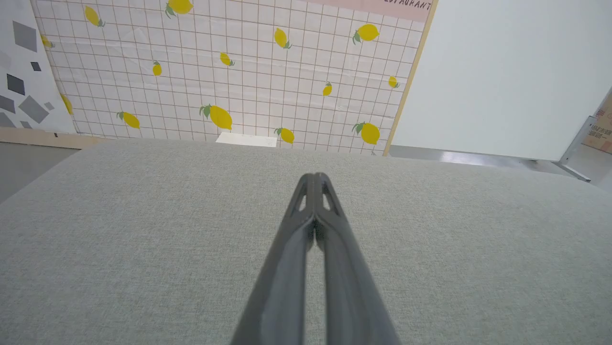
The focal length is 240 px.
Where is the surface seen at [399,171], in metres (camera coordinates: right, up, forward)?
(0.161, -0.014, 0.394)

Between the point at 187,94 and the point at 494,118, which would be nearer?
the point at 187,94

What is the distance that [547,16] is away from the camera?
35.13 inches

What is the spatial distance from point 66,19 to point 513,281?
1203 millimetres

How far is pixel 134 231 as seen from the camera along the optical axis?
22.9 centimetres

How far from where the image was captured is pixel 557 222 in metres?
0.319

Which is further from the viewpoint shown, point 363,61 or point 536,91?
point 536,91

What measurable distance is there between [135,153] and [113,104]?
677 millimetres

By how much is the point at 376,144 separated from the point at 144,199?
33.79 inches

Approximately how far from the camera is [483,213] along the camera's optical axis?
31.3cm

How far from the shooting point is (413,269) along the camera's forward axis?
0.225 meters

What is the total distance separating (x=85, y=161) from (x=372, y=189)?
423 millimetres

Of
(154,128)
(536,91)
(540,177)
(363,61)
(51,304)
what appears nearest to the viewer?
(51,304)

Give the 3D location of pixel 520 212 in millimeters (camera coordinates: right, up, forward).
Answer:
(318, -72, 329)

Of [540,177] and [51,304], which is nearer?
[51,304]

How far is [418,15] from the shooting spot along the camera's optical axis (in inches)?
28.93

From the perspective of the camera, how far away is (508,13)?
88.8cm

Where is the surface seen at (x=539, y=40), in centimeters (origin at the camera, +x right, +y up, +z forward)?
(100.9, 52.5, 94.1)

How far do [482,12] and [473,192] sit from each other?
93.3 centimetres

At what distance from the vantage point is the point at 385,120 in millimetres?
911

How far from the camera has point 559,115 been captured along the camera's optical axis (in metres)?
1.128

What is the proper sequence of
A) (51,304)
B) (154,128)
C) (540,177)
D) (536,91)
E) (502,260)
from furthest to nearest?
1. (536,91)
2. (154,128)
3. (540,177)
4. (502,260)
5. (51,304)

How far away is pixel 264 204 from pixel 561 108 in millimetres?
1614
